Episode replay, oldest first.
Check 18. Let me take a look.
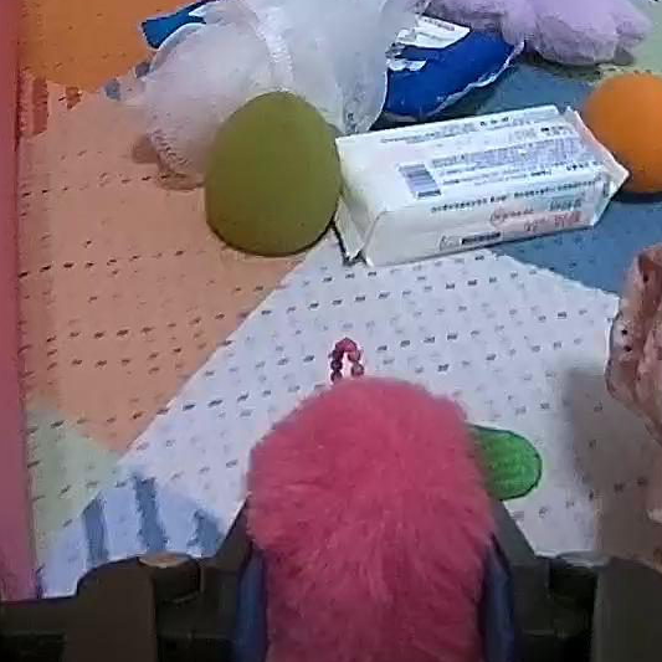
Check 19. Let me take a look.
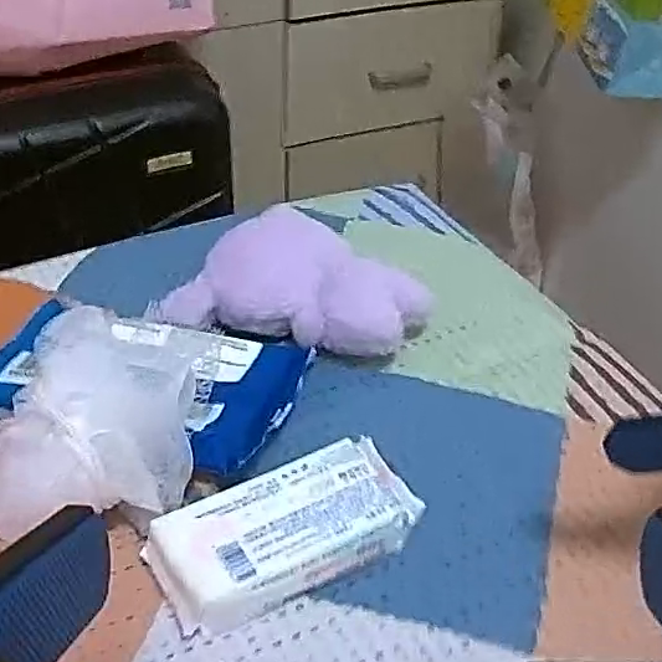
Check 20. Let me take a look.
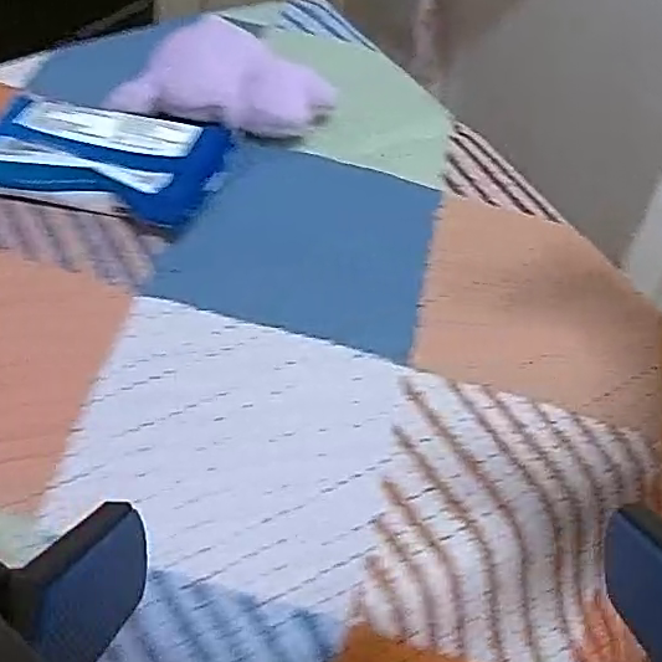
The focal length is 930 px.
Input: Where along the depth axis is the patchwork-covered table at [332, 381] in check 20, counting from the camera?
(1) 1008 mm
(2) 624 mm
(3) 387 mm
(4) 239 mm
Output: (3) 387 mm
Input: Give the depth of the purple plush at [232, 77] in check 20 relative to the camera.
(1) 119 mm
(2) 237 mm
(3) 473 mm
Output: (3) 473 mm
